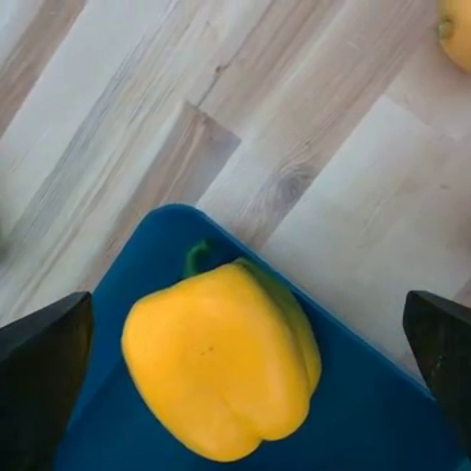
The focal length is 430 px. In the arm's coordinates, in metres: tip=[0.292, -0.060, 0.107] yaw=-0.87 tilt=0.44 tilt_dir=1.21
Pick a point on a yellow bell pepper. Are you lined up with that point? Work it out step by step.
Yellow bell pepper: pixel (223, 356)
Spot straight below the gripper: (271, 293)
Gap right in the image ≈ -0.017 m
Gap up in the image ≈ -0.023 m
Image right, in the arm's axes = (cos(yaw), sin(yaw)) = (cos(-0.87), sin(-0.87)) = (0.645, -0.764)
Image up, in the arm's axes = (-sin(yaw), cos(yaw)) = (0.764, 0.645)
Move = gap right × image right + gap up × image up = -0.017 × (0.645, -0.764) + (-0.023) × (0.764, 0.645) = (-0.029, -0.002) m
Goal = tip + move = (0.292, -0.060) + (-0.029, -0.002) = (0.263, -0.062) m
Length of the move = √((-0.029)² + (-0.002)²) = 0.029 m
Lined up (within 0.02 m)? 0.029 ≥ 0.02, so no
